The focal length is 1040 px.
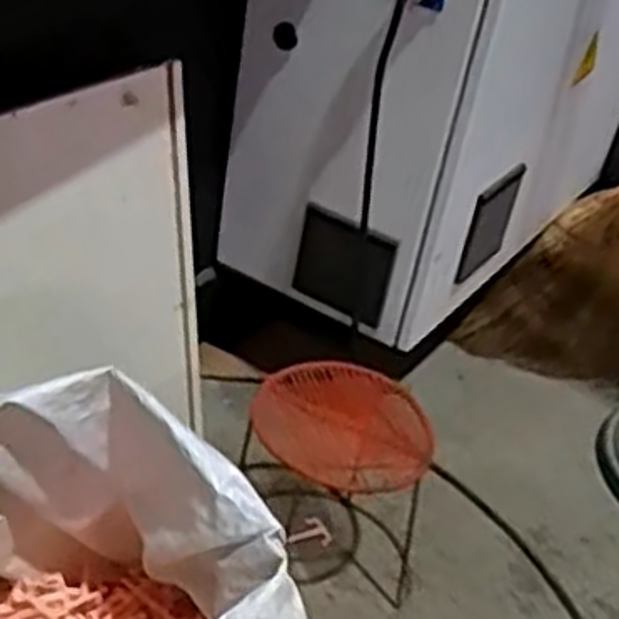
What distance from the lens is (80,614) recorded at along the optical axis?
1.003m

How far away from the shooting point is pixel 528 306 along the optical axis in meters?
1.881

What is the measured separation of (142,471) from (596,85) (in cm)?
110.2

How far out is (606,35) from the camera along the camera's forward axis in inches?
65.11

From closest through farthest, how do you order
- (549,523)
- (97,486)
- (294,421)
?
(97,486) < (294,421) < (549,523)

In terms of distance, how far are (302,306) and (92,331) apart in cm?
42.1

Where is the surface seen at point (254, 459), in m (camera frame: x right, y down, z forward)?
(-0.078, 0.213, 1.465)

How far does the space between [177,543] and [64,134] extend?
49.8 centimetres

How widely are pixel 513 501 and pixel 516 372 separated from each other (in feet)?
1.057

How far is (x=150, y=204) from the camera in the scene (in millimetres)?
1245

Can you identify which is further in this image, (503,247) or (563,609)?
(503,247)

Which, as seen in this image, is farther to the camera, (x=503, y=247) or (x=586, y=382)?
(x=586, y=382)

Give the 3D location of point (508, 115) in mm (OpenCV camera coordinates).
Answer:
(262, -256, 1432)

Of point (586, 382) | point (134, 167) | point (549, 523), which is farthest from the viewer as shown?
point (586, 382)

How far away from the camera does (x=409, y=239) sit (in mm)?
1405

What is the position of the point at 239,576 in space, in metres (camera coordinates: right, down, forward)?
(-0.055, 0.211, 0.809)

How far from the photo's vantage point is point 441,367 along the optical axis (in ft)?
5.831

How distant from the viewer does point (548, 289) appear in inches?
74.22

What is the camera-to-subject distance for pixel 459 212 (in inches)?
56.30

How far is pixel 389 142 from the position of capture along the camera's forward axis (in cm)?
135.2

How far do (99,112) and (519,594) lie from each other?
32.64 inches

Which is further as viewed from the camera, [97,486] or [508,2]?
[508,2]

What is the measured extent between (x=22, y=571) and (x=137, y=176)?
478 mm
